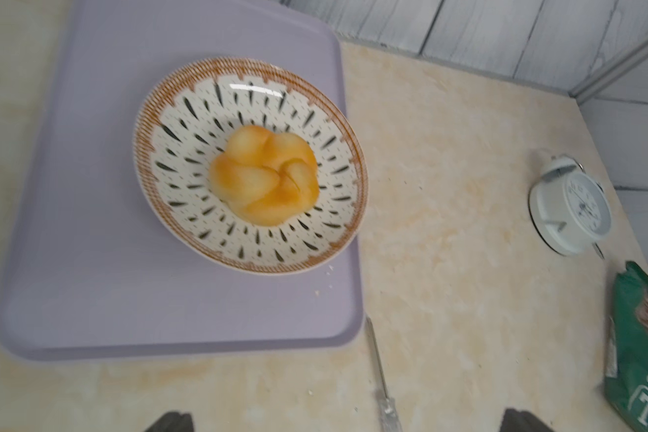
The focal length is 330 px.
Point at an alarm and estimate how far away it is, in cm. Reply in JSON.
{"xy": [569, 207], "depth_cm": 46.6}
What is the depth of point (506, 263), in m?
0.44
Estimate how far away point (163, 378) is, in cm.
24.0
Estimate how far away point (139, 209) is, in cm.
26.8
